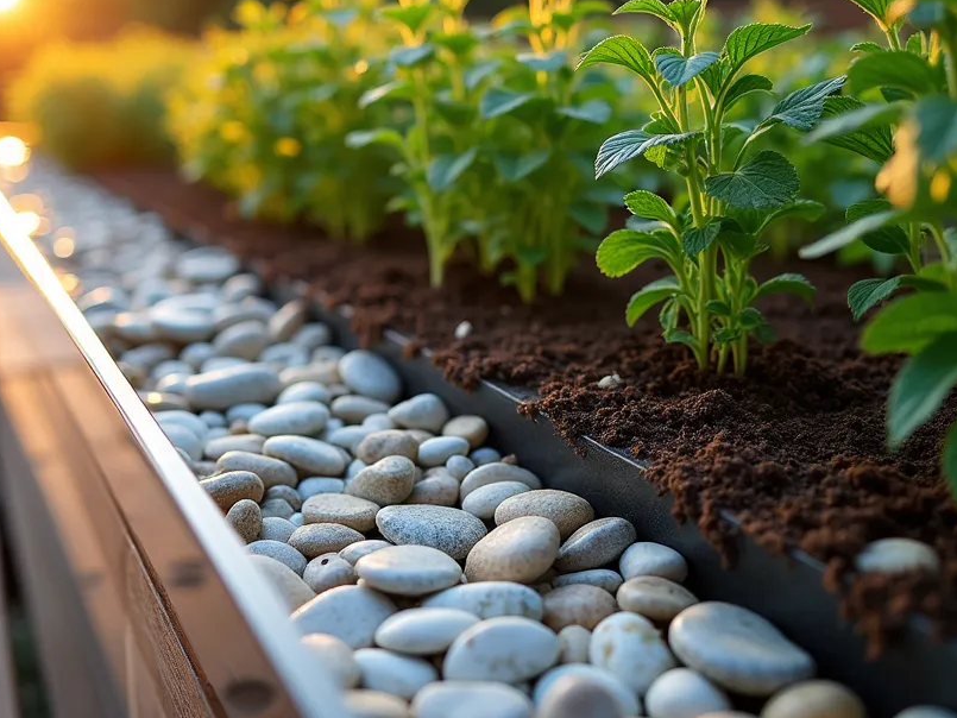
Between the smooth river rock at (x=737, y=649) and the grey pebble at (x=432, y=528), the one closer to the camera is the smooth river rock.
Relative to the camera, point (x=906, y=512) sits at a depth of 70.7 cm.
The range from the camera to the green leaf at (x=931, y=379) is 65.4 cm.
